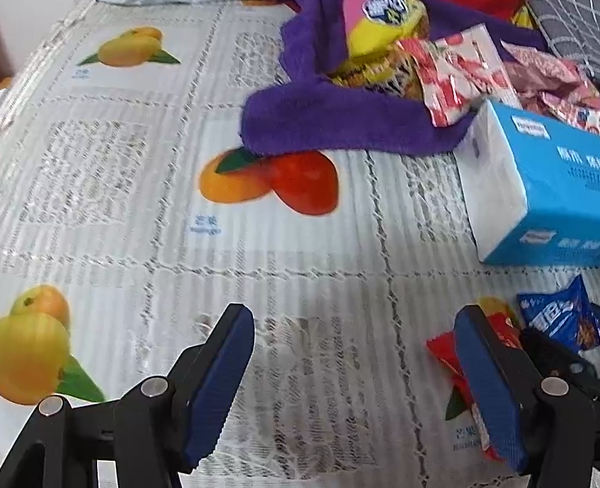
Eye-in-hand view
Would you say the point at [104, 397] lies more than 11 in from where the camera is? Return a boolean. False
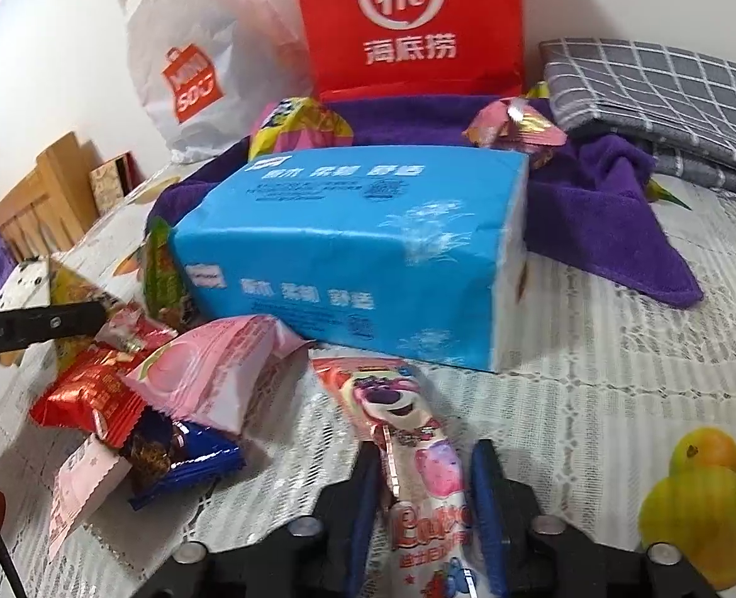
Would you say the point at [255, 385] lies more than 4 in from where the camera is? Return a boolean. True
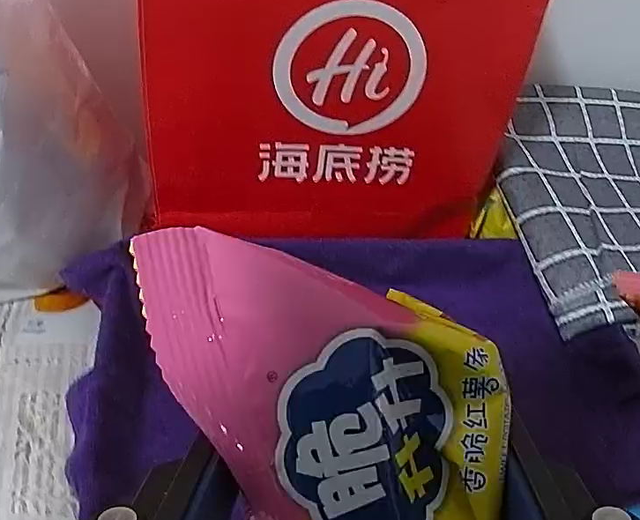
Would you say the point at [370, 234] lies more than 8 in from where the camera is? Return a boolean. True
